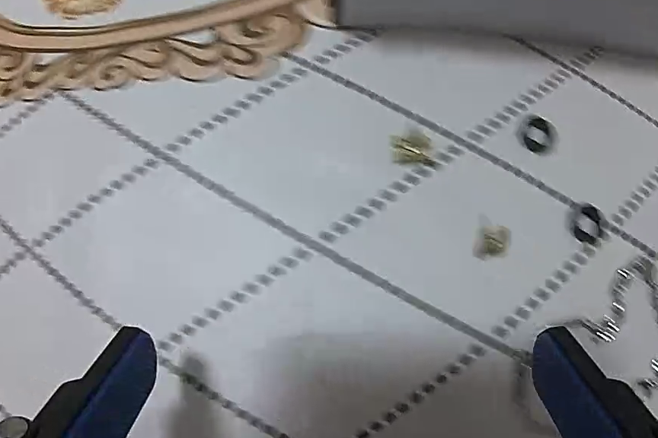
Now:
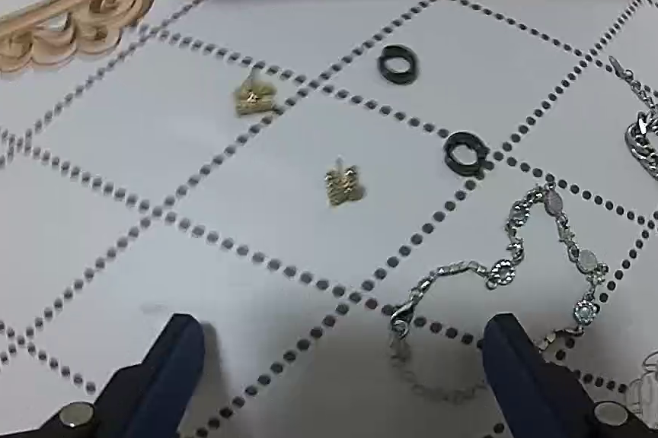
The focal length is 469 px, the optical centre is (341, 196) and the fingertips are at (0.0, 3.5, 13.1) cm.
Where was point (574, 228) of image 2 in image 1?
out of view
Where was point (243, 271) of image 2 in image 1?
[393, 309]
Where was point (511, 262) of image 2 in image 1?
[614, 321]
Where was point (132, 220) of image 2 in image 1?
[286, 250]
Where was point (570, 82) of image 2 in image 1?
out of view
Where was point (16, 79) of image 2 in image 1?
[154, 87]
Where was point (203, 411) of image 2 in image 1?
[337, 433]
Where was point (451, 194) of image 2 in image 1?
[571, 256]
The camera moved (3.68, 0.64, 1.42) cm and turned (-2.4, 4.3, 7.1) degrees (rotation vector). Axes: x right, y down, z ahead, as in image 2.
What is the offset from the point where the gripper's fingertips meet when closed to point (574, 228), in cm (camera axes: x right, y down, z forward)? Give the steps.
Same point in image 1: out of view, so can't triangulate
Estimated depth ≈ 13.7 cm
Right of the camera ≈ 7.5 cm
Down from the camera ≈ 1.0 cm
From the fingertips = (right, down, depth) − fingertips = (7.5, 1.0, 13.7) − (0.0, 3.5, 13.1) = (7.5, -2.5, 0.6) cm
If I closed now, would that point be between the fingertips? no
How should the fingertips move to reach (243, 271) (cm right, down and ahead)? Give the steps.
Same point in image 1: (393, 309)
Lens distortion: small
Without the rotation = (393, 309) rotated by (2.4, -4.3, -7.1) degrees = (370, 283)
Parallax in x = 370 − 243 = 127 px
Pixels from centre = 370 − 341 = 29 px
Depth = (focal length × move right − pixels from centre × move ahead) / parallax = (469 × 3.68 − 29 × 1.42) / 127 = (1725.92 − 41.18) / 127 = 1684.74 / 127 = 13.3 cm
Right of the camera = (x − centre x) × depth / focal length = (243 − 341) × 13.3 / 469 = -2.8 cm
Down from the camera = (y − centre y) × depth / focal length = (271 − 196) × 13.3 / 469 = 2.1 cm
From the fingertips = (right, down, depth) − fingertips = (-2.8, 2.1, 13.3) − (0.0, 3.5, 13.1) = (-2.8, -1.4, 0.2) cm
If I closed now, would that point be between the fingertips? maybe
